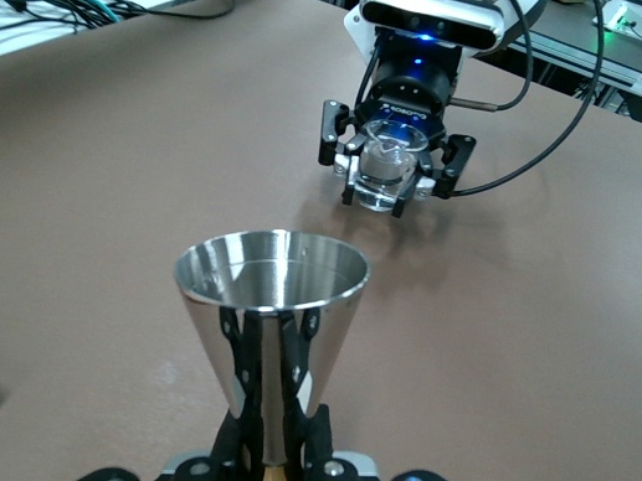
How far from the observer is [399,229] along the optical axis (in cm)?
45.7

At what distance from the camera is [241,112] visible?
1.842ft

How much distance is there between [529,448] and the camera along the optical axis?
304 mm

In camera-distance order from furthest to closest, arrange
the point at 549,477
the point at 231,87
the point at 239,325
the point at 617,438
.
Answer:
1. the point at 231,87
2. the point at 617,438
3. the point at 549,477
4. the point at 239,325

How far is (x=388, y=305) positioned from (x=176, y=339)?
0.528ft

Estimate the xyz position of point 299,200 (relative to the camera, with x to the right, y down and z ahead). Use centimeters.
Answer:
(-2.0, -3.8, 45.2)

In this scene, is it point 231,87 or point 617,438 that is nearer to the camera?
point 617,438

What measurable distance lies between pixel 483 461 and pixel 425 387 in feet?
0.182

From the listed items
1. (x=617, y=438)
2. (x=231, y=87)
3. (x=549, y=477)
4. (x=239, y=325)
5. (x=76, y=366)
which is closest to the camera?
(x=239, y=325)

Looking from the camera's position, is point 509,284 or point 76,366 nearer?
point 76,366

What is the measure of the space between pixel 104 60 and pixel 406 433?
53.8 centimetres

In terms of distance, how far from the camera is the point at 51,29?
1.993 feet

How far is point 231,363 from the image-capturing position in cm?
10.5

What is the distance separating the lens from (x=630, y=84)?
60.38 inches

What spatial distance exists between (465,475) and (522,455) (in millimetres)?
47

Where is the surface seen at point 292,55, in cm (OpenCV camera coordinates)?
(-4.6, -29.3, 76.4)

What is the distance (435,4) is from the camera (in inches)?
13.81

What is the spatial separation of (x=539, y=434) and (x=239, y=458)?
25.6cm

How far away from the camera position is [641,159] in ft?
2.711

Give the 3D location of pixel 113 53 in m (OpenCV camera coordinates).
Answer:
(-0.258, -0.232, 0.591)

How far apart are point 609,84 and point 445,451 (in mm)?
1653

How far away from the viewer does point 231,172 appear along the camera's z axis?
457 millimetres

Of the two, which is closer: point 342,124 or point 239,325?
point 239,325
